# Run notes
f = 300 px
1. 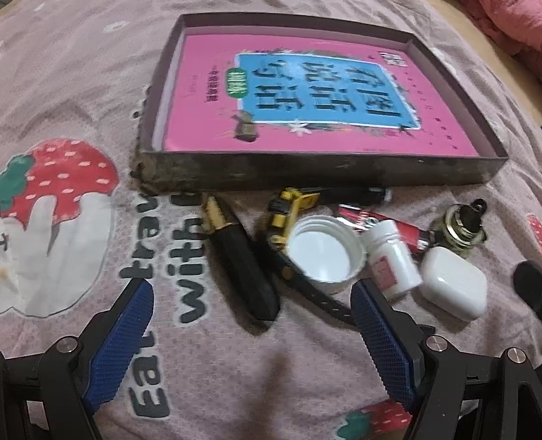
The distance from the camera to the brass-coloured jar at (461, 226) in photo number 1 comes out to 188 mm.
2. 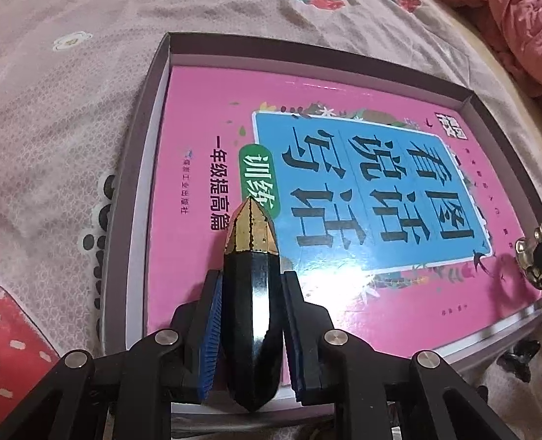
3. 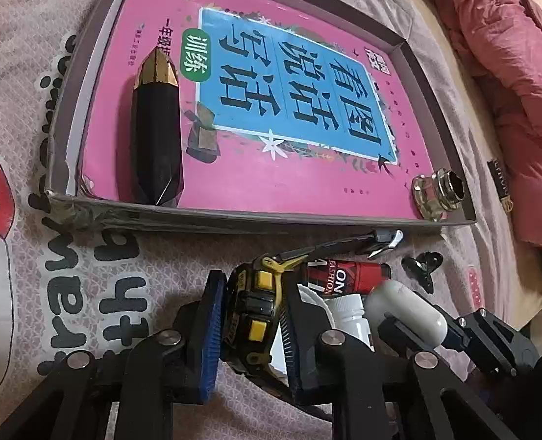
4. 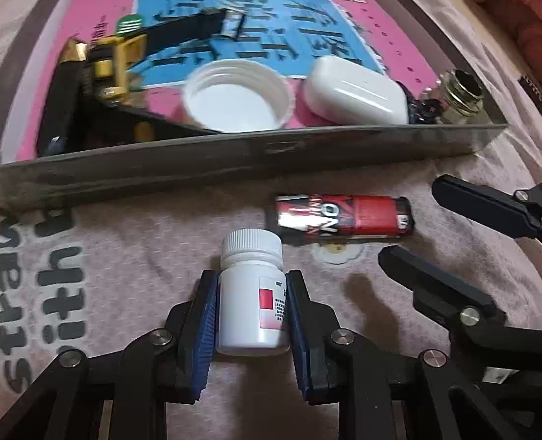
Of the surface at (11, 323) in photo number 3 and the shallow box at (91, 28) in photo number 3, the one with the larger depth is the shallow box at (91, 28) in photo number 3.
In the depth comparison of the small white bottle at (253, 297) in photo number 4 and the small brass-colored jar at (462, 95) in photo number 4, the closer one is the small white bottle.
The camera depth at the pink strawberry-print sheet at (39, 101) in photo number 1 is 216 mm.
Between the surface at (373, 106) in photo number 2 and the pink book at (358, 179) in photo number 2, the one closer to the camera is the pink book at (358, 179) in photo number 2.
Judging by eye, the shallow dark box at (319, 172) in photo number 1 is 197 mm from the camera.
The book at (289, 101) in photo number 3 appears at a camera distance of 193 mm.
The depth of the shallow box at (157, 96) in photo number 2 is 162 mm.
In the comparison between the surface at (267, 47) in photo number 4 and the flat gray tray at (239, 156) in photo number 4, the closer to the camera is the flat gray tray at (239, 156) in photo number 4.
